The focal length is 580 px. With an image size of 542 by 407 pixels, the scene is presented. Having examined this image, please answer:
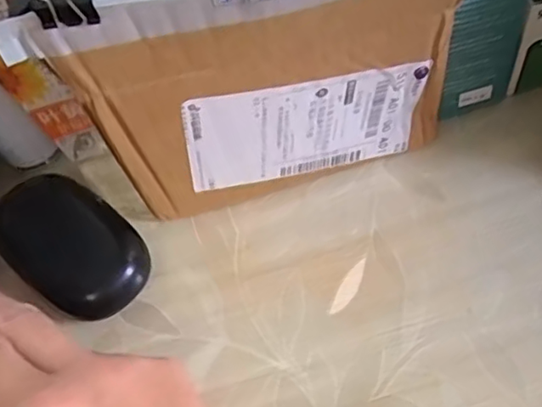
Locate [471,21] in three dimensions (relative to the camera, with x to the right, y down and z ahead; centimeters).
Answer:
(10.7, -9.7, 29.6)

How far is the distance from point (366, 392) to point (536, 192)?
152mm

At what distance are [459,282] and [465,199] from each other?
54 mm

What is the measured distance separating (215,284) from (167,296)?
26mm

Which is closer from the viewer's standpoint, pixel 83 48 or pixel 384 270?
pixel 83 48

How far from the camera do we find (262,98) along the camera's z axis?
0.922 feet

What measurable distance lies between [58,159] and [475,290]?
0.265 meters

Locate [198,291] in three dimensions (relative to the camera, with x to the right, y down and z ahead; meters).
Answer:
(-0.038, 0.048, 0.329)

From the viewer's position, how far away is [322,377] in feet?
0.958

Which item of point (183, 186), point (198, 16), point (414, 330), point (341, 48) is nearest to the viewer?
point (198, 16)

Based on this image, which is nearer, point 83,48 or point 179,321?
point 83,48

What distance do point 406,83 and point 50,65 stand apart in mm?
168

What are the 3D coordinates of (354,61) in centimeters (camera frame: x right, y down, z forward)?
(4.1, -6.8, 27.6)

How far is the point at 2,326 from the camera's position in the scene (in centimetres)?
27.5

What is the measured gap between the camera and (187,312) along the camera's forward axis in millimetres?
323

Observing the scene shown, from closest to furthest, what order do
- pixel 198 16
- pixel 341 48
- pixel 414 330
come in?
pixel 198 16 < pixel 341 48 < pixel 414 330

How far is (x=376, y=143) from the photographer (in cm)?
33.9

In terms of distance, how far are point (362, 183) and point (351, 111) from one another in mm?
56

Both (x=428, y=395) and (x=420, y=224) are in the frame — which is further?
(x=420, y=224)

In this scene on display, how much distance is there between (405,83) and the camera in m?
0.302

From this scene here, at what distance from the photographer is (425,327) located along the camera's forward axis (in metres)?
0.297

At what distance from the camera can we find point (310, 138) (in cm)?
31.7

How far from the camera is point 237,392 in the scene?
297 millimetres
